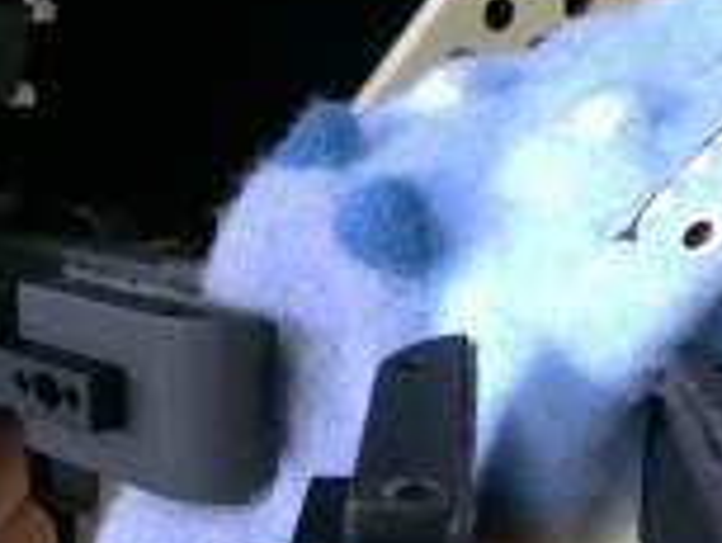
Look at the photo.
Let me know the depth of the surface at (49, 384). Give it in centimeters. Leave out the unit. 13.7
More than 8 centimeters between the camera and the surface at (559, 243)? Yep
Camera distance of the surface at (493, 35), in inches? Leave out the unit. 9.7
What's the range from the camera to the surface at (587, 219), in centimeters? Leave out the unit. 12.0
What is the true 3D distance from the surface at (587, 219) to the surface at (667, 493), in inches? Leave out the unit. 1.6
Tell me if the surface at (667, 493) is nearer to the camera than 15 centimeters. Yep
